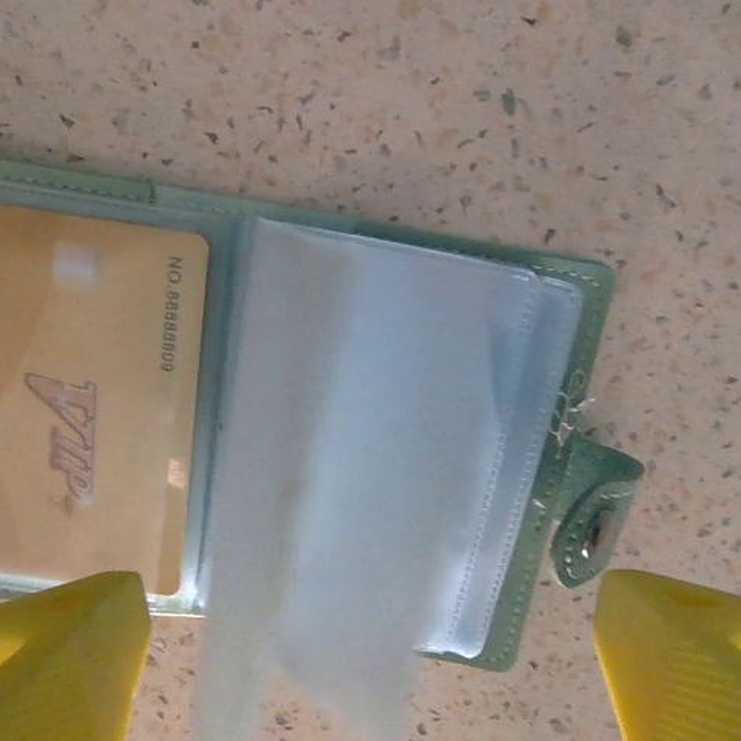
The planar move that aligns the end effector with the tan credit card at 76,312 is 67 millimetres to the left and 25 millimetres up.
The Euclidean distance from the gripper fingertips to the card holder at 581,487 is 75 millimetres.
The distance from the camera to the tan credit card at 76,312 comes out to 137 millimetres.
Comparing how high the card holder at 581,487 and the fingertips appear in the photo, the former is higher.
